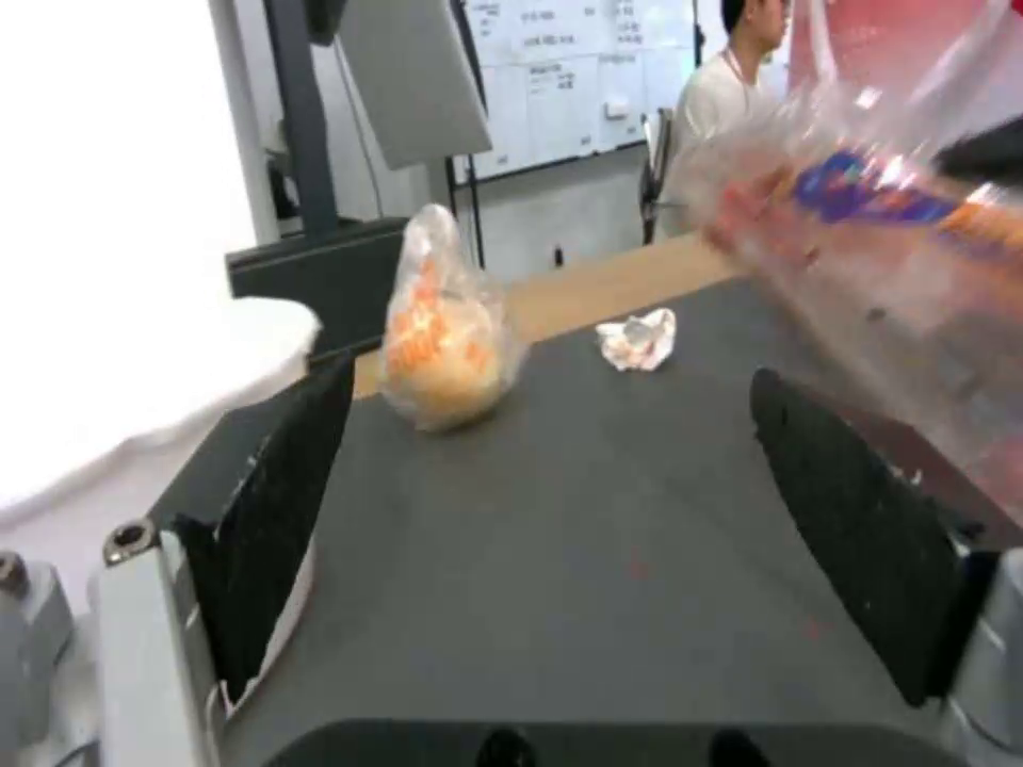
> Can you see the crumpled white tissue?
yes
